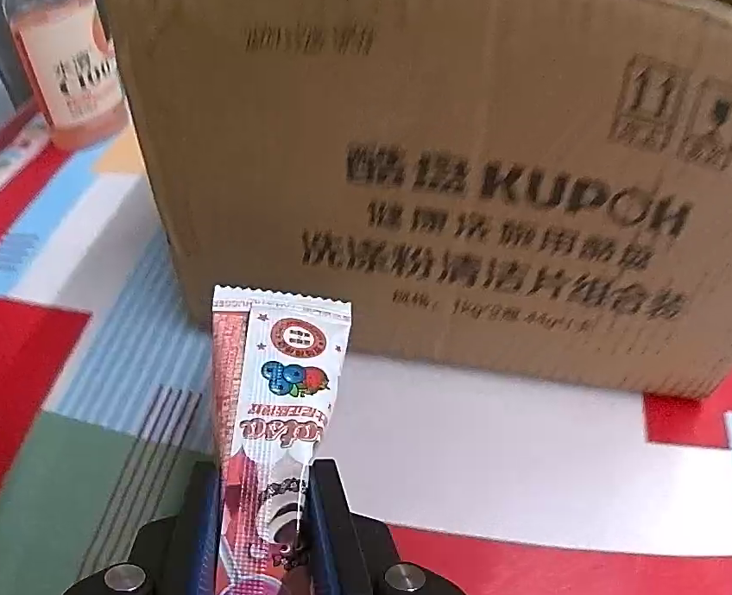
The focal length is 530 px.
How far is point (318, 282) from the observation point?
7.45 inches

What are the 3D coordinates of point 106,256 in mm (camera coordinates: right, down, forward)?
(-136, -23, 259)

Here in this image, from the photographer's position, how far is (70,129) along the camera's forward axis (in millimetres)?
324

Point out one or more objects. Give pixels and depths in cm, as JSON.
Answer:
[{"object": "cardboard box", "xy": [497, 153], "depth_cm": 13.9}, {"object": "long red candy packet", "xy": [268, 515], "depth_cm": 10.0}]

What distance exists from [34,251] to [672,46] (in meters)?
0.31

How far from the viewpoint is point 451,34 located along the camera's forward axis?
0.12 m

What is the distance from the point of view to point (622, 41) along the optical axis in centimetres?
10.8

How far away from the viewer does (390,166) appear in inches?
5.87

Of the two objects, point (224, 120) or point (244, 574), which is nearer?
point (244, 574)

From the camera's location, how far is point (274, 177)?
158 millimetres

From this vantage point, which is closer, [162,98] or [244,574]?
[244,574]

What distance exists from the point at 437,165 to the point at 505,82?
0.105 ft

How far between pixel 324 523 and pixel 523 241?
108 millimetres

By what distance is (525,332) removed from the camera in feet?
0.63

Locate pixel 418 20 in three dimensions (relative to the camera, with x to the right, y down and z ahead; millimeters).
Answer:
(15, -66, 116)

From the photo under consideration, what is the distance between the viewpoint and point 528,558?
0.16 m
